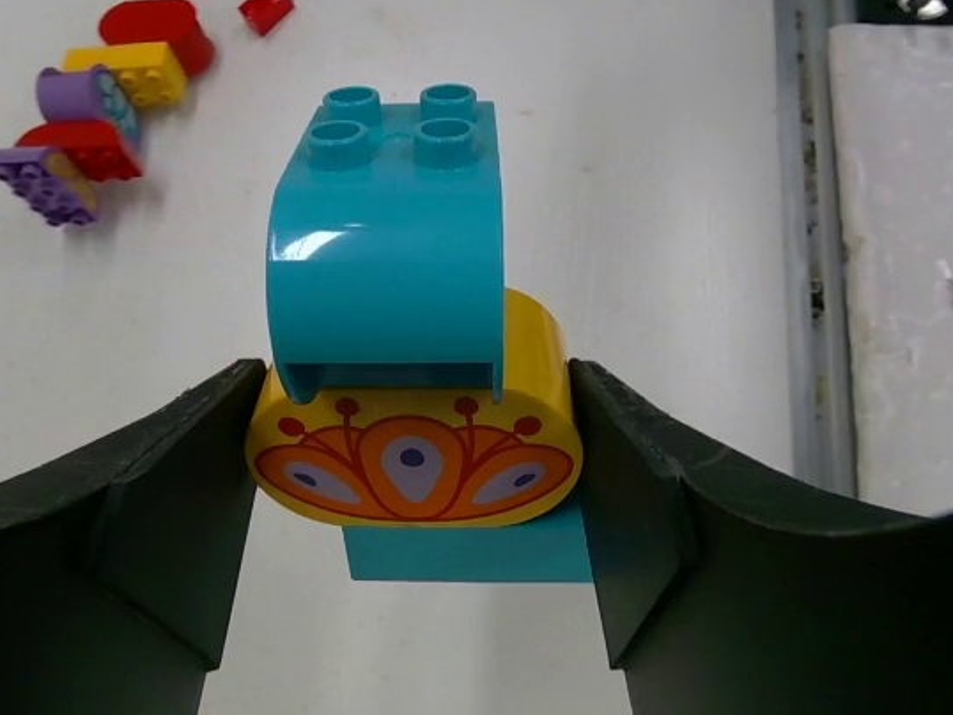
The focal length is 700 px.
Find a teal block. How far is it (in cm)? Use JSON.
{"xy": [539, 551], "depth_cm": 14.6}
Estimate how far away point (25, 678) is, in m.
0.067
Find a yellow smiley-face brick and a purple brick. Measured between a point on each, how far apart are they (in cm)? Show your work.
Yellow smiley-face brick: at (146, 68), depth ≈ 41.2 cm
Purple brick: at (39, 176), depth ≈ 37.3 cm
Gap across the image ≈ 8.3 cm
Depth gap = 41.2 − 37.3 = 3.9 cm
Distance = √(gap across the image² + depth gap²) = √(8.3² + 3.9²) = 9.2 cm
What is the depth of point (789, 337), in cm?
39.3
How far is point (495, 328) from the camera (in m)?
0.094
